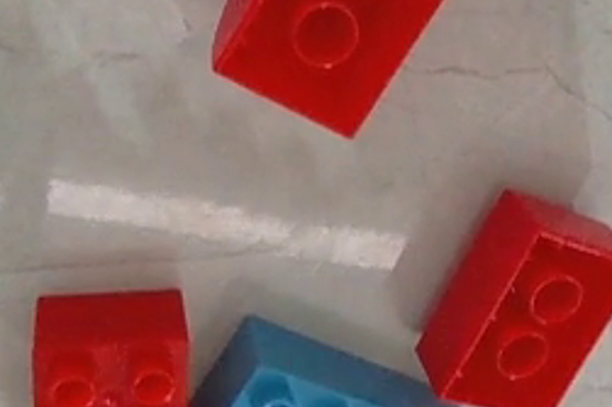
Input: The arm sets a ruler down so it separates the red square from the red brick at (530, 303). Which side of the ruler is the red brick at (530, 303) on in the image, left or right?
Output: right
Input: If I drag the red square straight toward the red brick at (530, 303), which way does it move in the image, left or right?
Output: right
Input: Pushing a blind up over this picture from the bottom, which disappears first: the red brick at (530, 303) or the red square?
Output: the red square
